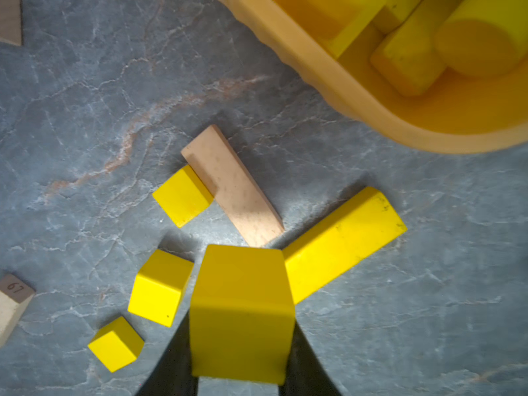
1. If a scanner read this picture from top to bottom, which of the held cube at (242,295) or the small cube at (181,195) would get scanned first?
The small cube.
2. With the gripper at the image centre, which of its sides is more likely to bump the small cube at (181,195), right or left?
Left.
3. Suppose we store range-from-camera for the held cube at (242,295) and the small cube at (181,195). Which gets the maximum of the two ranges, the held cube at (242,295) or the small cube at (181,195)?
The small cube.
